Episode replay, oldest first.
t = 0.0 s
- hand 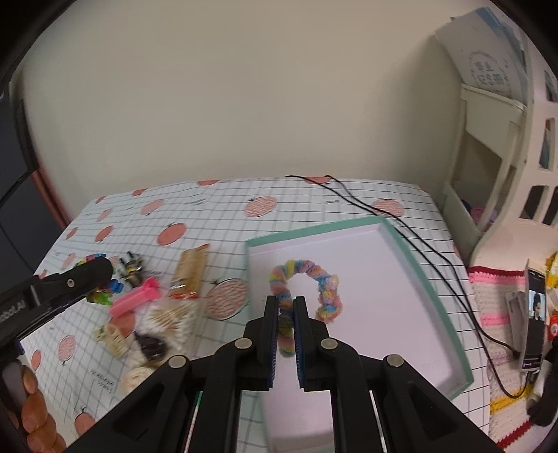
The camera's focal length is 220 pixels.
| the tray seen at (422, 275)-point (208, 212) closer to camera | the tray seen at (422, 275) |
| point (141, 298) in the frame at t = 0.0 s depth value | 276 mm |
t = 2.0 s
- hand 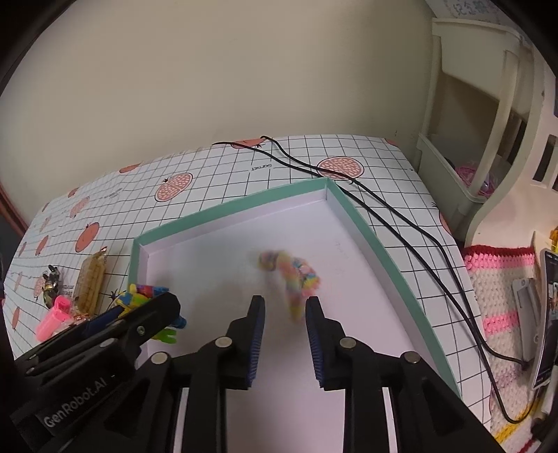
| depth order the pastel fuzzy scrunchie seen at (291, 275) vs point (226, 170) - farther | point (226, 170) |
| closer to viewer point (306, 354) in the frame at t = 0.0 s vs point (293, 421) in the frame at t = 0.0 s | point (306, 354) in the frame at t = 0.0 s |
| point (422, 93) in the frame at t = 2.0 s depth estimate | 275 mm |
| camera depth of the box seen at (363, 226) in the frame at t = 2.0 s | 185 mm |
